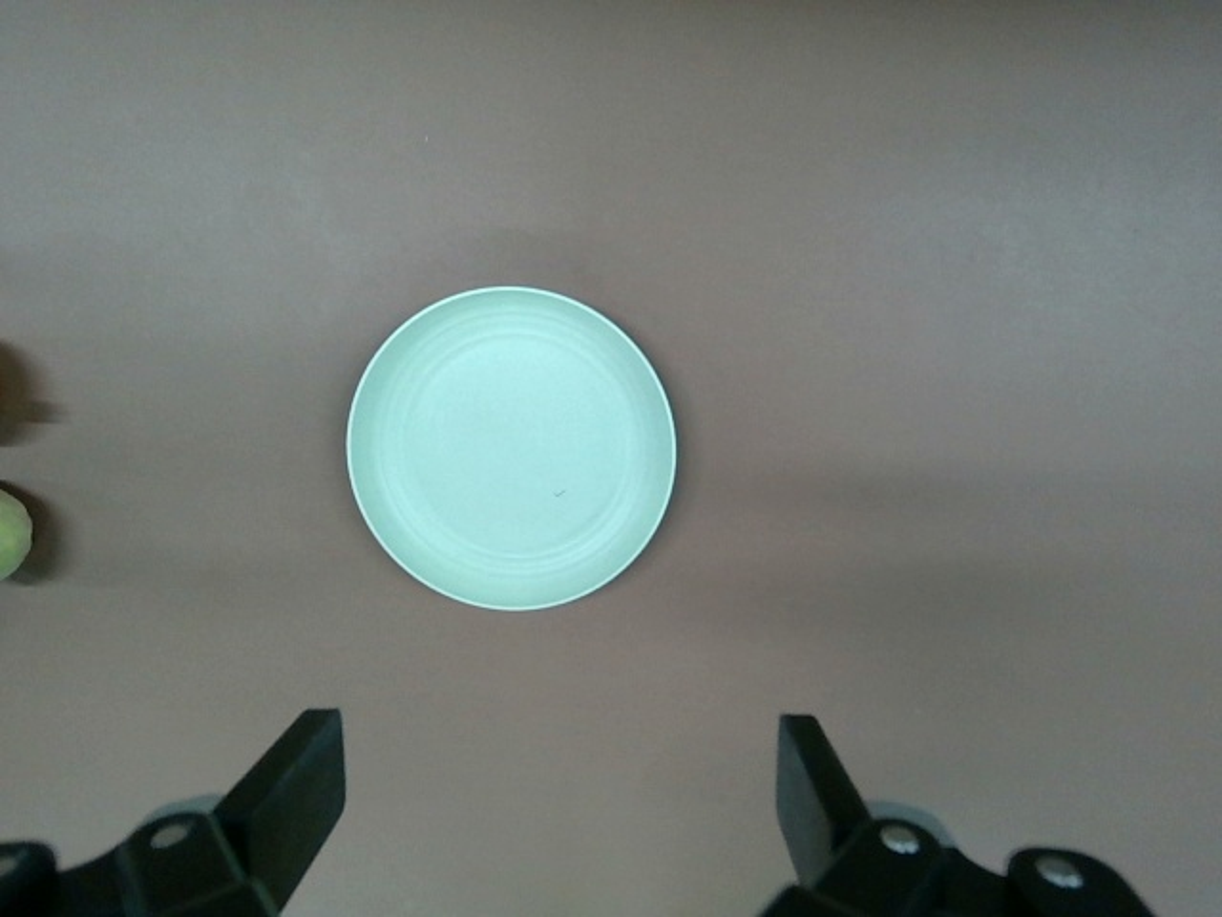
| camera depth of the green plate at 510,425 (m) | 0.526 |
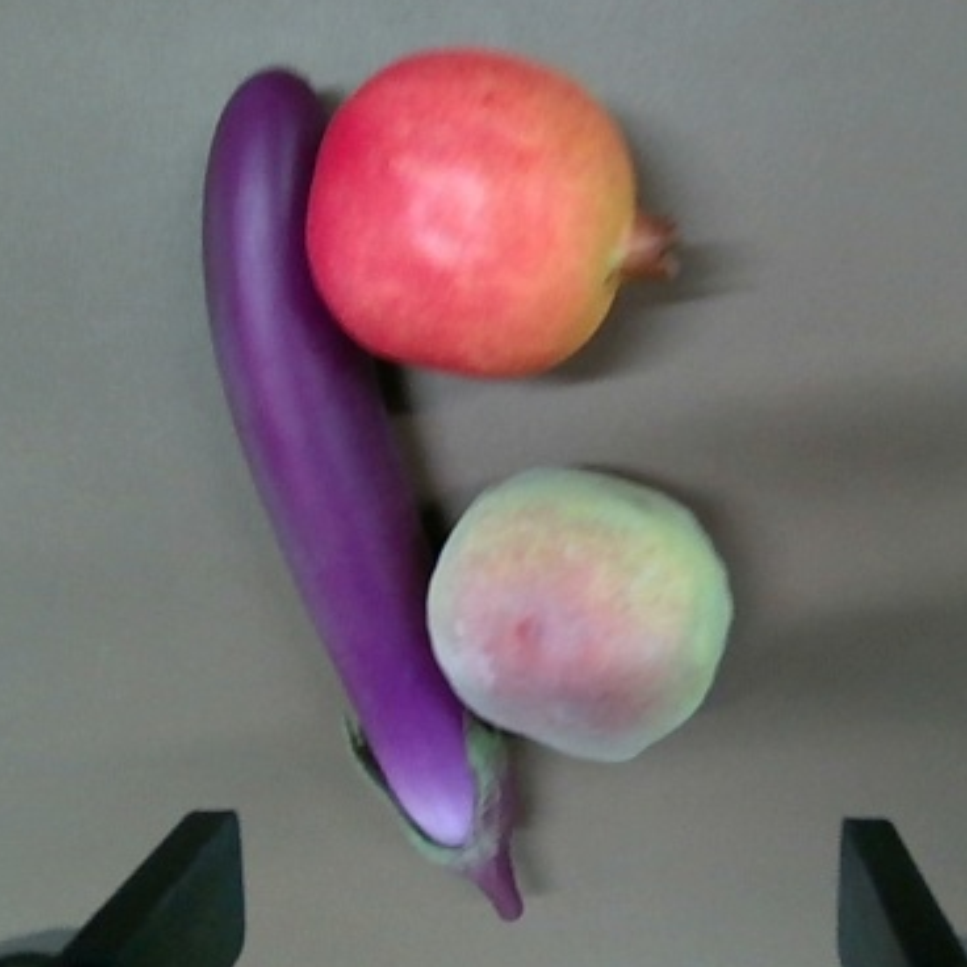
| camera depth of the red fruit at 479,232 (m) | 0.216 |
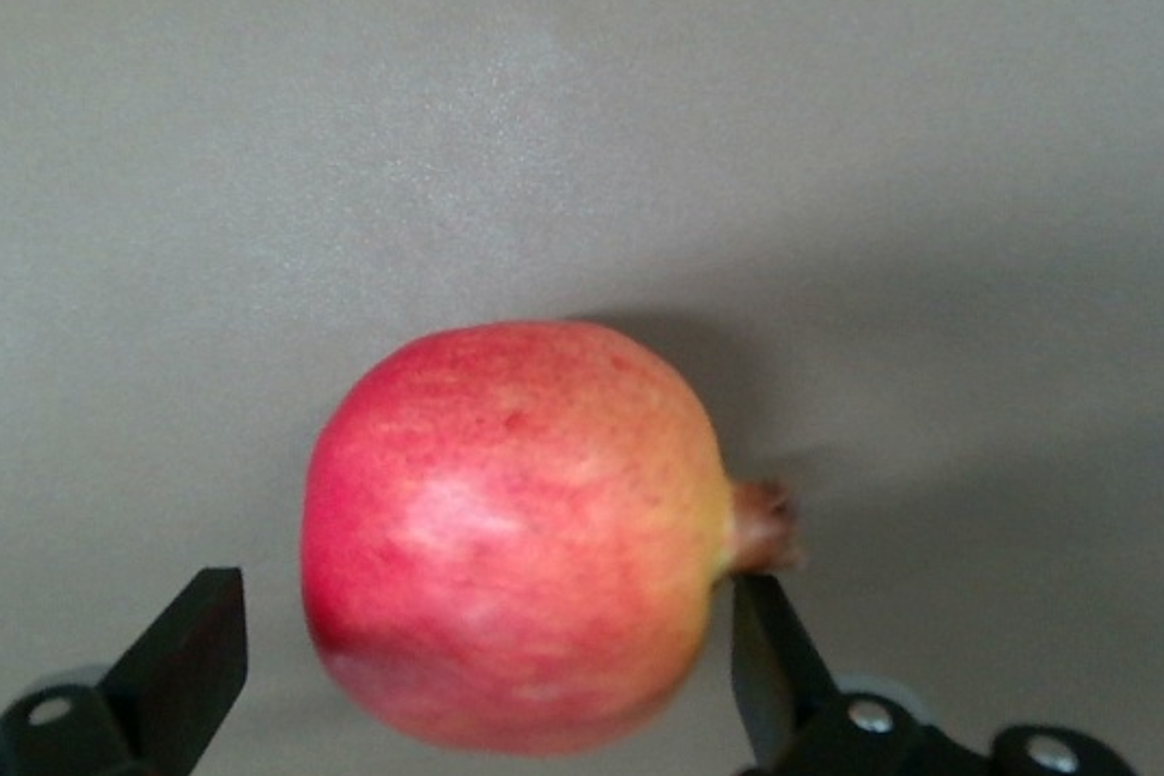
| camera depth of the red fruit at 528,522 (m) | 0.121 |
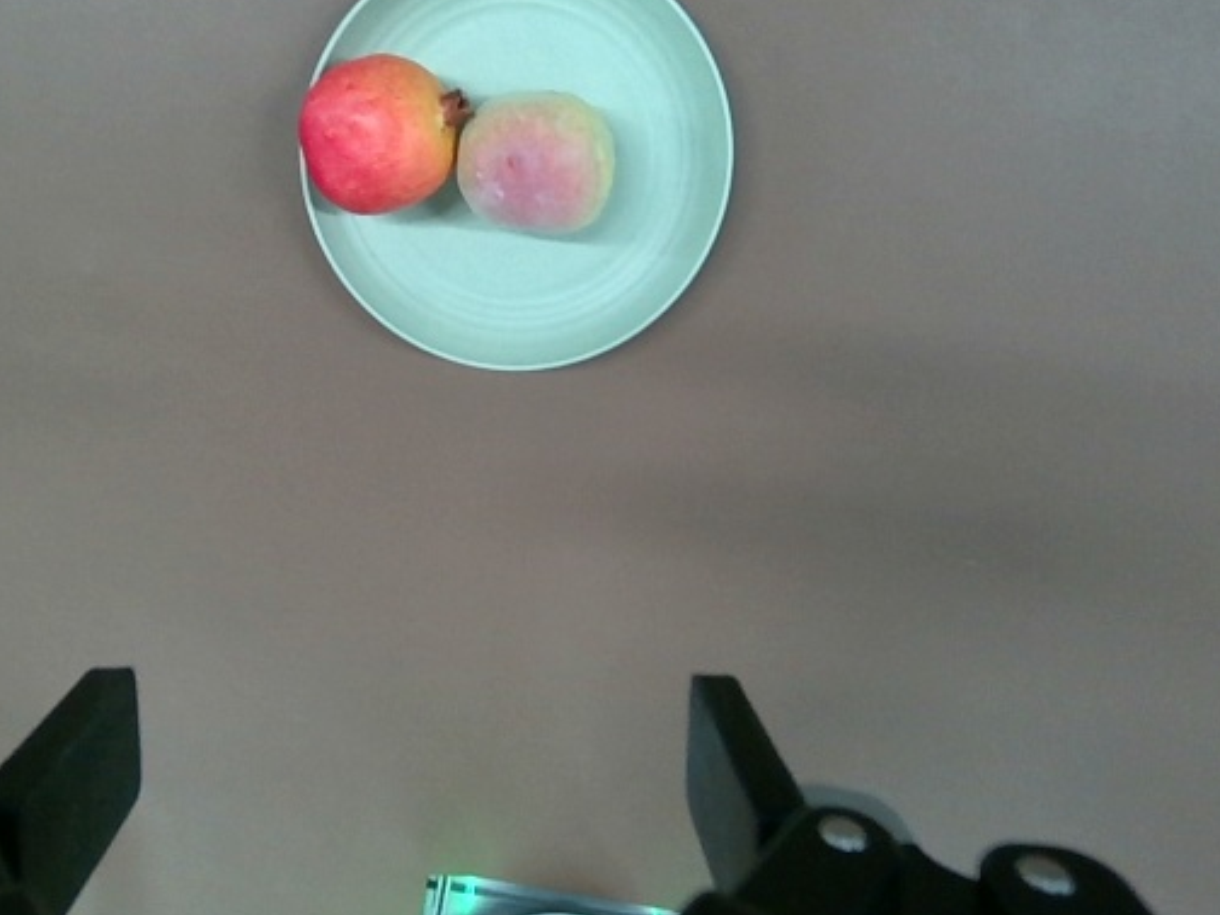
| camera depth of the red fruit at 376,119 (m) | 0.433 |
